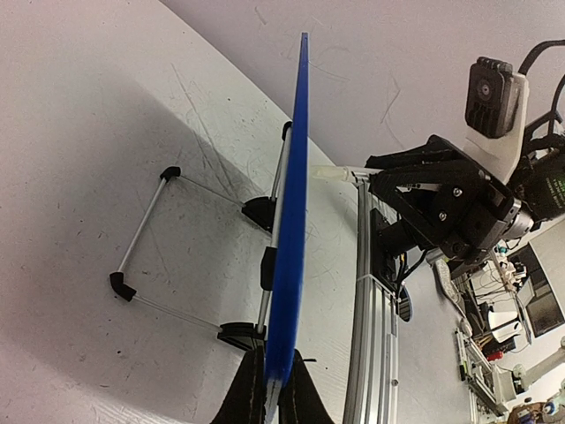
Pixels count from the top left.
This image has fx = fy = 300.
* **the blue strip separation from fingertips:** 47 mm
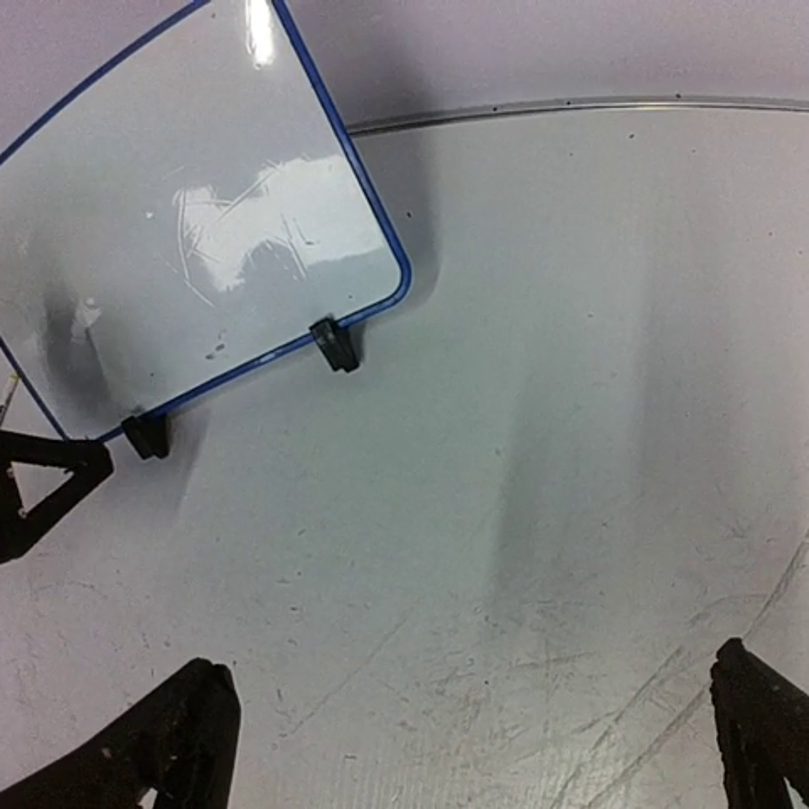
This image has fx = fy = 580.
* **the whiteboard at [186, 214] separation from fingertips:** 308 mm
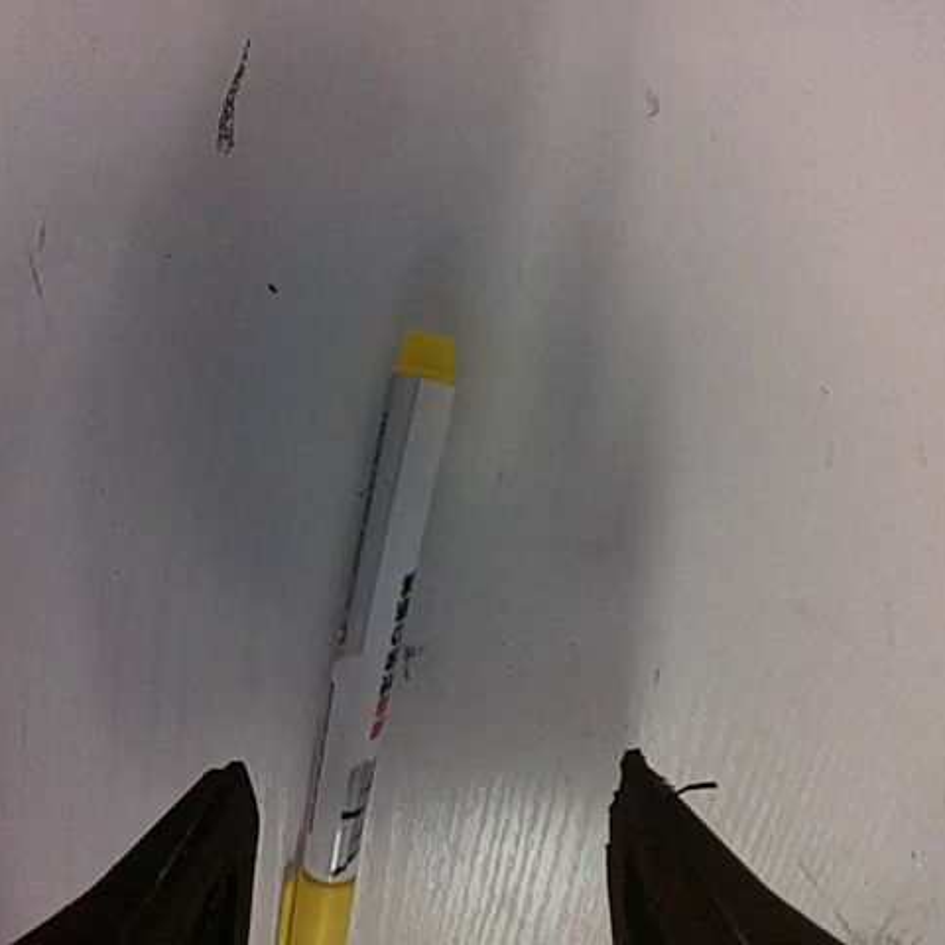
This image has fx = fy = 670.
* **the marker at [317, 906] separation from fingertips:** 49 mm
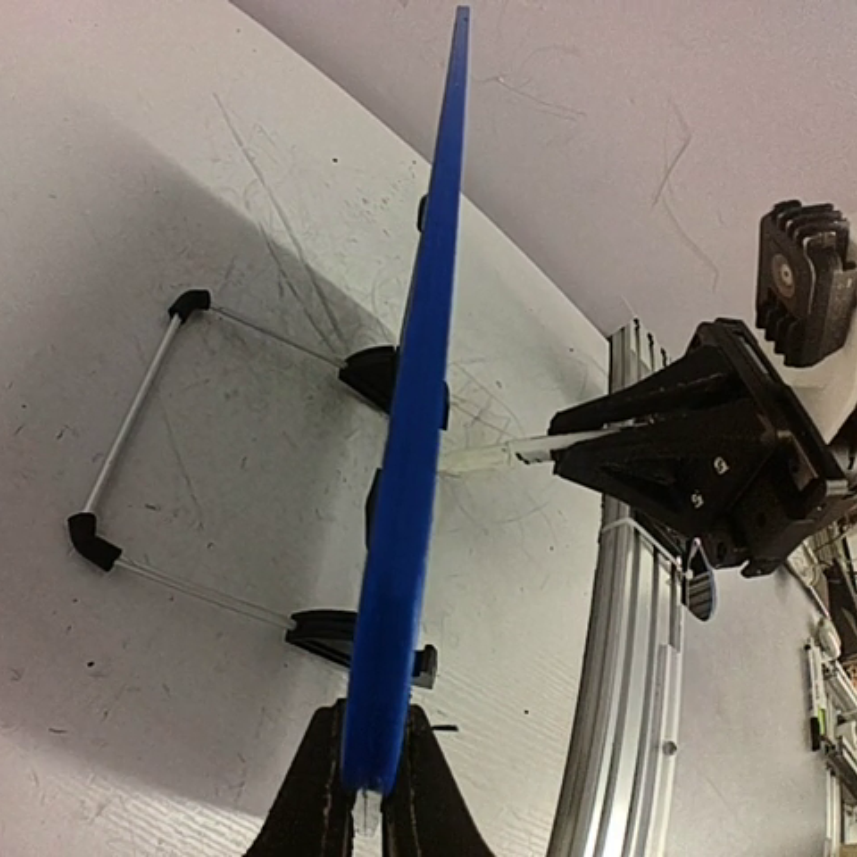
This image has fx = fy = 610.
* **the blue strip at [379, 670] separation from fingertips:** 43 mm
